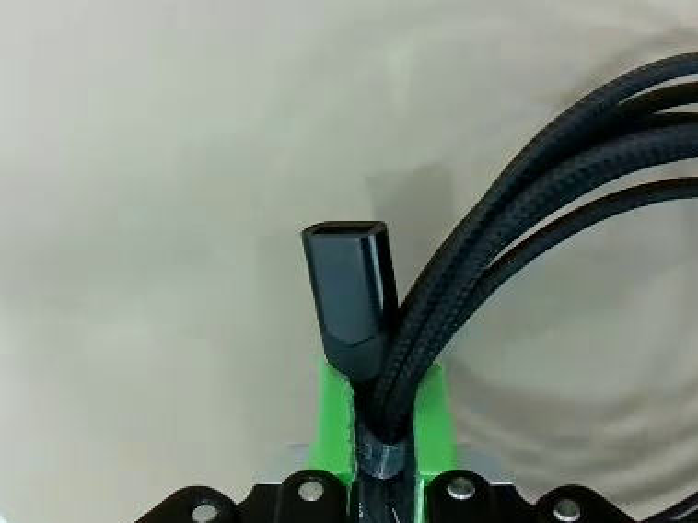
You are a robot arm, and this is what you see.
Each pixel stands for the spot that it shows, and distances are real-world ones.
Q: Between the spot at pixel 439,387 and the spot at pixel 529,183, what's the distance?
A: 1.9 in.
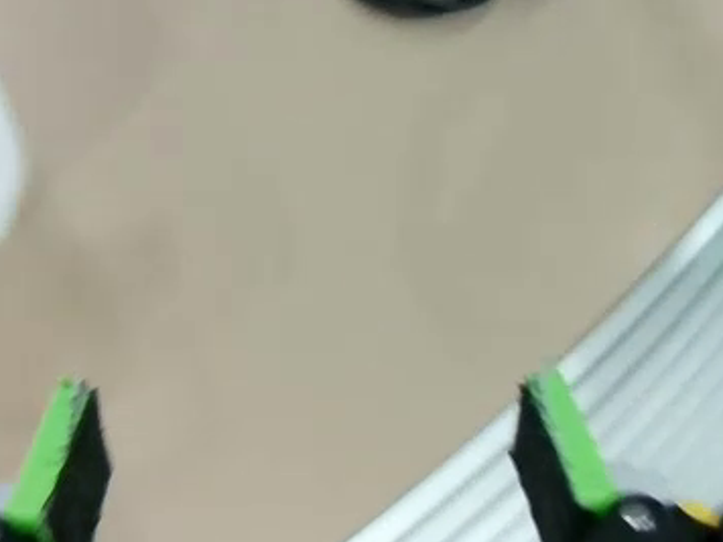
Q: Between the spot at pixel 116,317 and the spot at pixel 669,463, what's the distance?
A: 21.4 in.
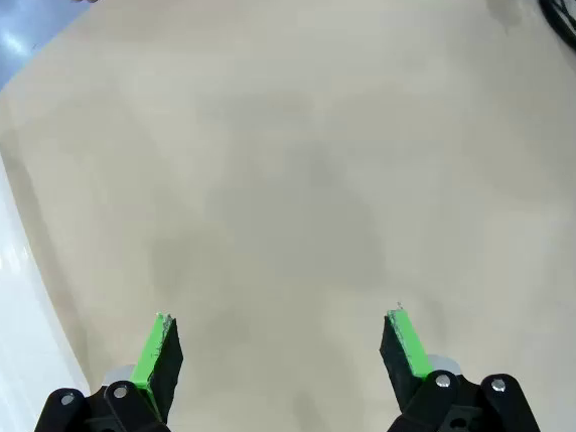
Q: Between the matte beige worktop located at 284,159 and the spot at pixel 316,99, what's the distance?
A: 2.0 in.
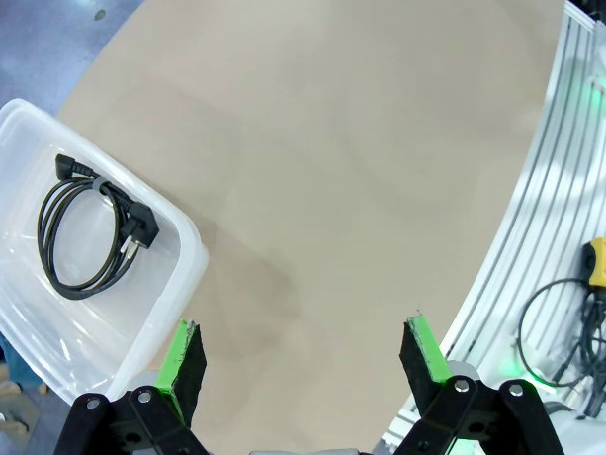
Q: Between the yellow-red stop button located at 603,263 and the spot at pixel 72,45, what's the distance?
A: 88.8 in.
